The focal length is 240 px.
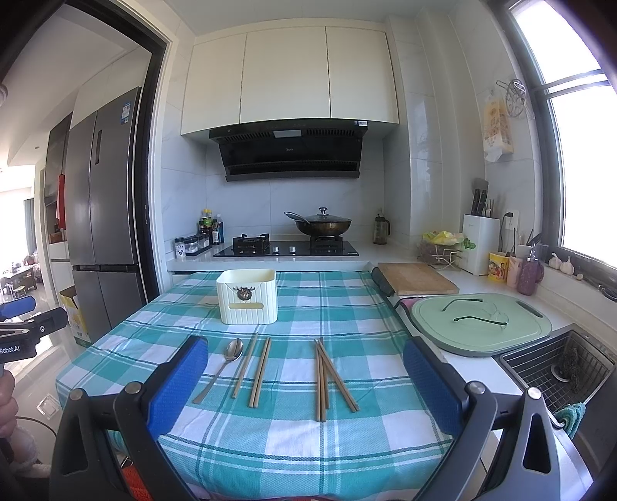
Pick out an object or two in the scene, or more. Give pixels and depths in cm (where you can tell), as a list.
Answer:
- wooden board (417, 278): 72.2 cm
- teal checked tablecloth (347, 308): 71.4 cm
- cream ribbed utensil box (248, 296): 60.2 cm
- green cutting board (480, 322): 41.5 cm
- sink (559, 370)
- lidded wok (320, 226): 119.1 cm

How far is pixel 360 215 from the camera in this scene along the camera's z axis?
5.069ft

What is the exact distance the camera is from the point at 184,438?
0.827ft

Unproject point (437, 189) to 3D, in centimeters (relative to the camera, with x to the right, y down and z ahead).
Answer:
(67.0, -38.8, 101.4)

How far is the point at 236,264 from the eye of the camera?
107.5cm

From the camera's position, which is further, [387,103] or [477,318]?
[387,103]

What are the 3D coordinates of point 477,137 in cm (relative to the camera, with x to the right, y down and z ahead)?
(81.6, -61.0, 77.0)

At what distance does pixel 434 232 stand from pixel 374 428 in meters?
0.993

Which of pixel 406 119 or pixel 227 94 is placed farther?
pixel 227 94

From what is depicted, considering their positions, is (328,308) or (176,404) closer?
(176,404)

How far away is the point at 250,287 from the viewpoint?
23.47 inches

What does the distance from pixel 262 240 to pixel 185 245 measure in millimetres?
436

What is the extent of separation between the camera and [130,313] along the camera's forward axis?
44.43 inches

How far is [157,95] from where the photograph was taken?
791mm

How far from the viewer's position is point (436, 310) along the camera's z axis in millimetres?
505

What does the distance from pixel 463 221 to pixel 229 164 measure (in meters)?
1.352

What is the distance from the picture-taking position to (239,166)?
1.379 m

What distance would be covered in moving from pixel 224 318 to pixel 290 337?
0.197 m
